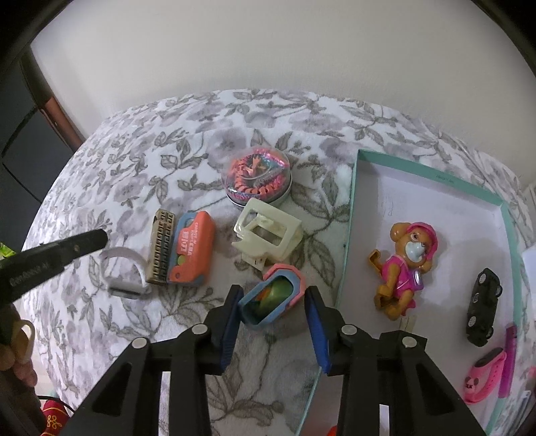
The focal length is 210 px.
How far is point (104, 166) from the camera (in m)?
0.323
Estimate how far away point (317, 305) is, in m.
0.097
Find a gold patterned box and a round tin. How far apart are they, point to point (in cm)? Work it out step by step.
Gold patterned box: pixel (160, 248), depth ≈ 18.3 cm
Round tin: pixel (258, 177), depth ≈ 19.6 cm
Gap in the image plane ≈ 11.8 cm
Depth gap = 19.6 - 18.3 = 1.3 cm
Total distance = √(gap in the image plane² + depth gap²) = √(11.8² + 1.3²) = 11.9 cm
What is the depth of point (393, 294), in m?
0.131
